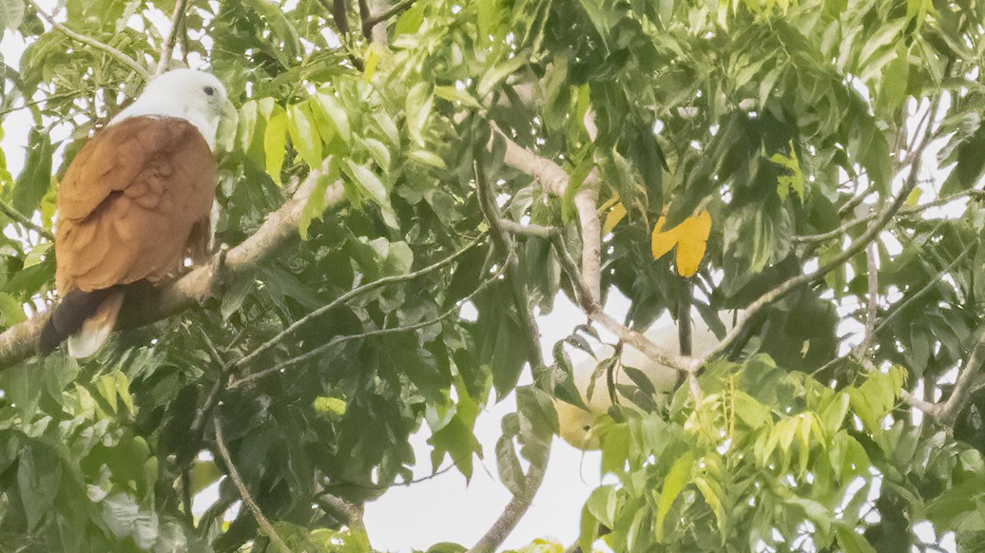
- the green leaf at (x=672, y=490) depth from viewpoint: 1.9 m.
